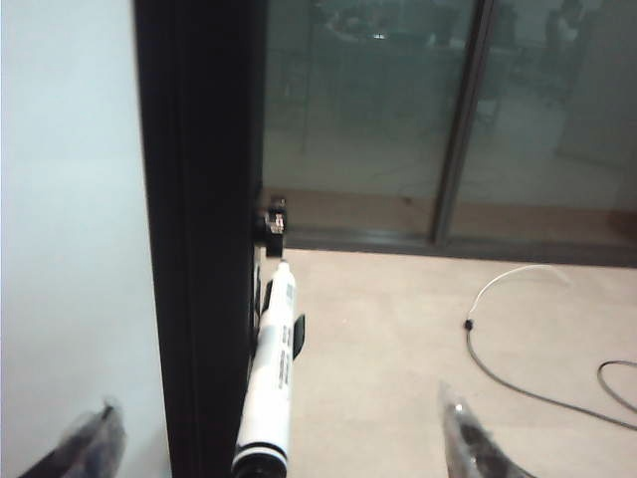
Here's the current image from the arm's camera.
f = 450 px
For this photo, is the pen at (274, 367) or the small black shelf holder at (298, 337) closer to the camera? the pen
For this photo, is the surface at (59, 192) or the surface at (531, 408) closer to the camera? the surface at (59, 192)
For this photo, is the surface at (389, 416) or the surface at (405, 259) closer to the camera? the surface at (389, 416)
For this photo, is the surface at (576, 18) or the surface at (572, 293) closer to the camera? the surface at (576, 18)
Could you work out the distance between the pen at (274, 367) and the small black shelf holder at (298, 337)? 3.3 centimeters
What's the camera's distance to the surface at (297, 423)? 114.7 centimeters
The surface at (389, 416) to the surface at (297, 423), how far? 24.4 centimeters
